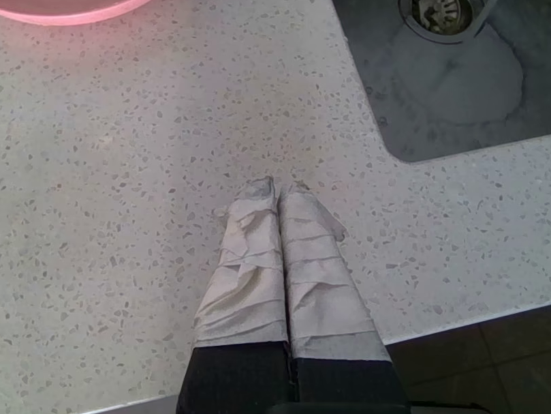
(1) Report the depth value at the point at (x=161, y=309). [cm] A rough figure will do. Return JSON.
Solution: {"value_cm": 24}
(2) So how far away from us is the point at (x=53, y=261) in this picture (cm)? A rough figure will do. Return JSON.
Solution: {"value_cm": 25}
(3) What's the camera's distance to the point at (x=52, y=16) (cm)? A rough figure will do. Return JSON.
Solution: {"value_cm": 27}
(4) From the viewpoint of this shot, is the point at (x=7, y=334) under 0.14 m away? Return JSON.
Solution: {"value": false}
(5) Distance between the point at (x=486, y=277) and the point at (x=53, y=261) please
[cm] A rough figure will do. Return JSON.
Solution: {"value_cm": 26}
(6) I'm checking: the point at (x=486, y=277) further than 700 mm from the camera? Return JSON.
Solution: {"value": false}
